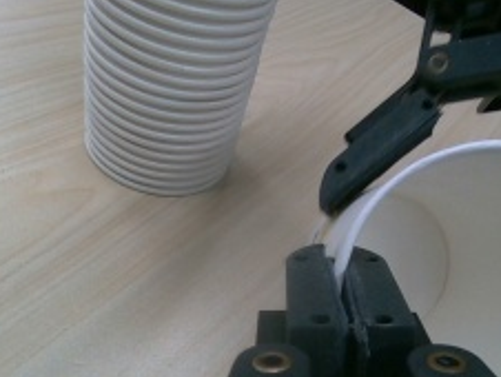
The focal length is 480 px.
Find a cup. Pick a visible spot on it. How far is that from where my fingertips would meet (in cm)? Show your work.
Where the fingertips would meet: at (327, 287), depth ≈ 11.4 cm
Cup: at (174, 41), depth ≈ 17.3 cm
Ahead = object depth − fingertip depth = 17.3 − 11.4 = 5.9 cm
Right of the fingertips ≈ -5.0 cm
Down from the fingertips ≈ -8.5 cm
Total distance = √(ahead² + right² + down²) = √(5.9² + (-5.0)² + (-8.5)²) = 11.5 cm
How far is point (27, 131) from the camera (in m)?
0.23
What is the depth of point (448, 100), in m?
0.13
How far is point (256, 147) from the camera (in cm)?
27.2
